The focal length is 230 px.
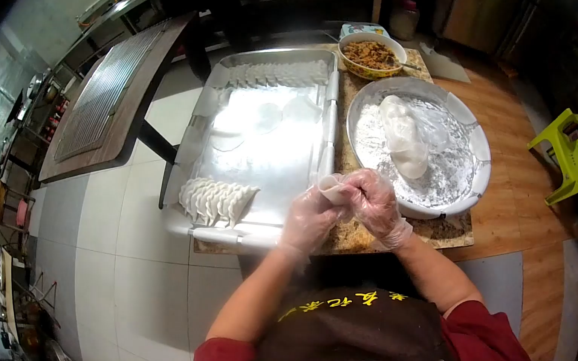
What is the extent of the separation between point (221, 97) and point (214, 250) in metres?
0.441

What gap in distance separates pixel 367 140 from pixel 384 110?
0.104m

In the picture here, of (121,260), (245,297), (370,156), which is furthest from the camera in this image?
(121,260)

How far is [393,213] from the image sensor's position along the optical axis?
32.5 centimetres

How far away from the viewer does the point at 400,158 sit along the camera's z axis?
477 mm

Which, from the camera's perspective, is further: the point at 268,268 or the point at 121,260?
the point at 121,260

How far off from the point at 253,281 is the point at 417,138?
457mm

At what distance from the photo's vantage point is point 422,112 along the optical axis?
1.773 feet

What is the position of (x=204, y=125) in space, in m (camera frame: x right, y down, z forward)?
(-0.246, -0.165, 0.633)

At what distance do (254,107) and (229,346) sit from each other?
58.3cm

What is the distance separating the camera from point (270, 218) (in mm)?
548

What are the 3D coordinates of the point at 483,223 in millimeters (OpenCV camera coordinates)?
(991, 185, 851)

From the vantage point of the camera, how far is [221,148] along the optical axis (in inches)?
23.95

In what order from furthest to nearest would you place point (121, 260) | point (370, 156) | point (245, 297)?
point (121, 260)
point (370, 156)
point (245, 297)

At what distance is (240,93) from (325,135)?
313mm

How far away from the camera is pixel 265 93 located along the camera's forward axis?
659mm

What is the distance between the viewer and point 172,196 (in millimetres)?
541

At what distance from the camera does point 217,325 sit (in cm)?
30.5

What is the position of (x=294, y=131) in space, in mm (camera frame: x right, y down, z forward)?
(14, -127, 586)

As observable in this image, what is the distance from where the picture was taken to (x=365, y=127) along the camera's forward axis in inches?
20.84

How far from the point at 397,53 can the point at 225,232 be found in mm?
711

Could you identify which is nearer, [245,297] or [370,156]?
[245,297]

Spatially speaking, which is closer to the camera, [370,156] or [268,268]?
[268,268]
